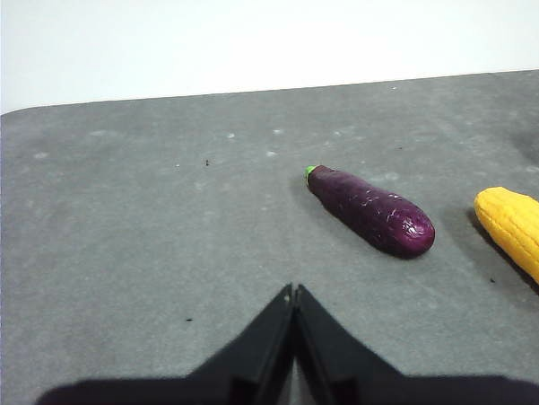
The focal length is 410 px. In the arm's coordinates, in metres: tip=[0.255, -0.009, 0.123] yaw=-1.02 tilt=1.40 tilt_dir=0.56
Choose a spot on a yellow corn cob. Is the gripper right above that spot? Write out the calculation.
Yellow corn cob: at (529, 241)
Spot straight below the gripper: below the picture
Gap right in the picture: about 0.163 m
Gap up in the picture: about 0.138 m
Picture right, in the arm's axes = (cos(yaw), sin(yaw)) = (cos(-1.02), sin(-1.02)) = (0.523, -0.852)
Picture up, in the arm's axes = (-sin(yaw), cos(yaw)) = (0.852, 0.523)
Move = gap right * picture right + gap up * picture up = 0.163 * (0.523, -0.852) + 0.138 * (0.852, 0.523) = (0.203, -0.067) m
Goal = tip + move = (0.255, -0.009) + (0.203, -0.067) = (0.458, -0.076) m
Length of the move = sqrt(0.203^2 + (-0.067)^2) = 0.214 m
Lined up (within 0.02 m)? 0.214 >= 0.02, so no
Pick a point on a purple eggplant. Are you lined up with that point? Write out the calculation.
Purple eggplant: at (372, 211)
Spot straight below the gripper: below the picture
Gap right in the picture: about 0.061 m
Gap up in the picture: about 0.181 m
Picture right, in the arm's axes = (cos(yaw), sin(yaw)) = (cos(-1.02), sin(-1.02)) = (0.523, -0.852)
Picture up, in the arm's axes = (-sin(yaw), cos(yaw)) = (0.852, 0.523)
Move = gap right * picture right + gap up * picture up = 0.061 * (0.523, -0.852) + 0.181 * (0.852, 0.523) = (0.186, 0.043) m
Goal = tip + move = (0.255, -0.009) + (0.186, 0.043) = (0.441, 0.034) m
Length of the move = sqrt(0.186^2 + 0.043^2) = 0.191 m
Lined up (within 0.02 m)? 0.191 >= 0.02, so no
